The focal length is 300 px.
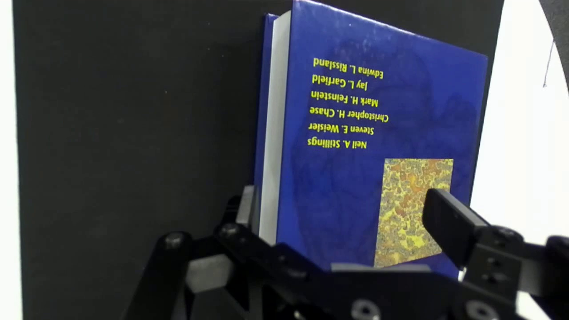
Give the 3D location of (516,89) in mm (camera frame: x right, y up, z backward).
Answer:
(261, 78, -335)

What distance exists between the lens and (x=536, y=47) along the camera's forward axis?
1.128 ft

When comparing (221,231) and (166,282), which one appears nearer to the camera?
(166,282)

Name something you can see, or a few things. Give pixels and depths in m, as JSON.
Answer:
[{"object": "dark navy-blue hardcover book", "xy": [346, 178], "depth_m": 0.179}]

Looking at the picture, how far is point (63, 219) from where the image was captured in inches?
5.76

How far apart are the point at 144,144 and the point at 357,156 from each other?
4.70 inches

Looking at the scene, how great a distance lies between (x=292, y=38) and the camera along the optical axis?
152 millimetres

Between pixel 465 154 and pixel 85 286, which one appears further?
pixel 465 154

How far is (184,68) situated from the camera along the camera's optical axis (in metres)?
0.16

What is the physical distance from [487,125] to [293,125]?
263 mm

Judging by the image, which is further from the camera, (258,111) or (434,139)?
(434,139)

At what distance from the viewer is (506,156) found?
1.129 ft

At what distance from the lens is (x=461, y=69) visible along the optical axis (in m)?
0.22

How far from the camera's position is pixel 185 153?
0.558ft

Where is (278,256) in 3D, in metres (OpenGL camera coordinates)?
(-0.001, -0.030, -0.094)

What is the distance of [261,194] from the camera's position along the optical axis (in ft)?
0.61

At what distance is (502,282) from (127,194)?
159 millimetres

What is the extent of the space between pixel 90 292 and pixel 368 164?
16.8cm
